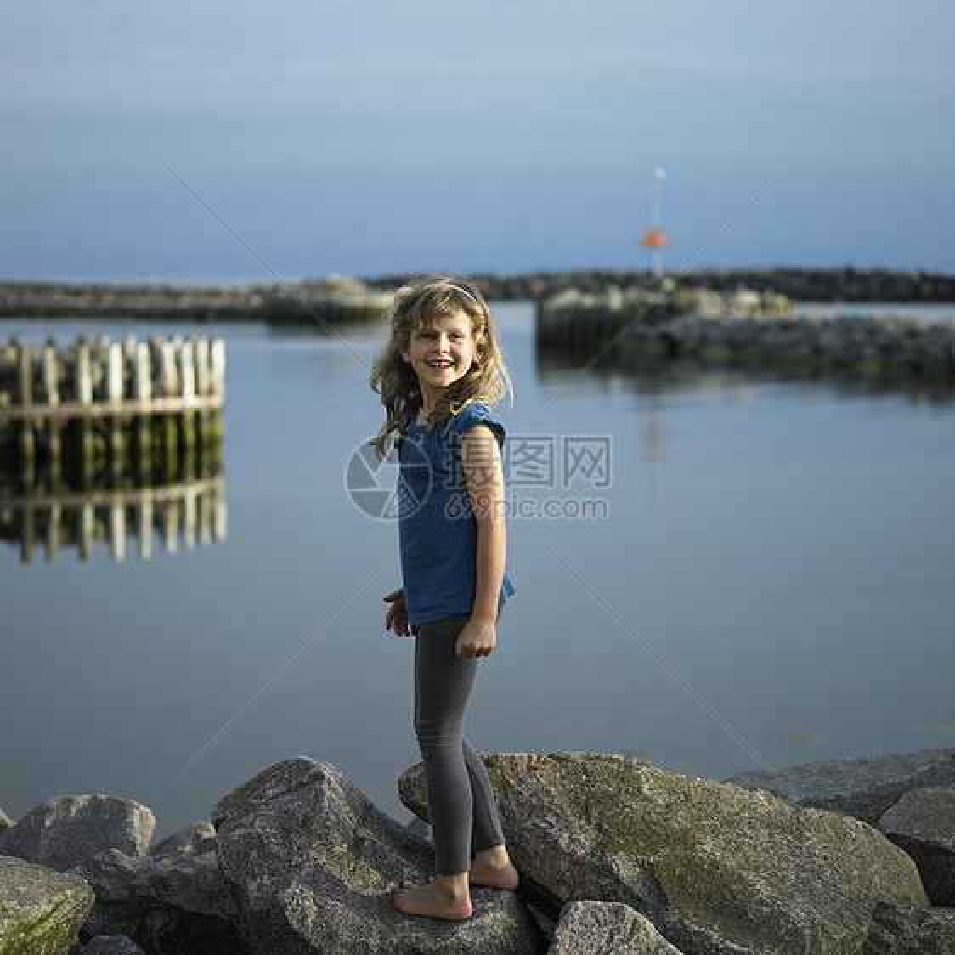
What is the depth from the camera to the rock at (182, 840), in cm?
505.1
